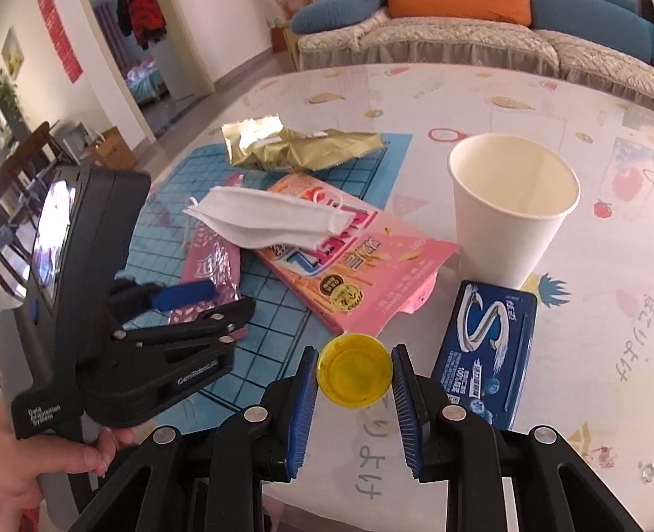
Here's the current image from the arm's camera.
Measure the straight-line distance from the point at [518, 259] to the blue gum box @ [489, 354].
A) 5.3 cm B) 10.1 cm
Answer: A)
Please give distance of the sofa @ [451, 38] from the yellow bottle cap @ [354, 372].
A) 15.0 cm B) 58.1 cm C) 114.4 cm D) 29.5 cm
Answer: C)
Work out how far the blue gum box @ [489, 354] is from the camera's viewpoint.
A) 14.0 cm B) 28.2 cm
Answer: A)
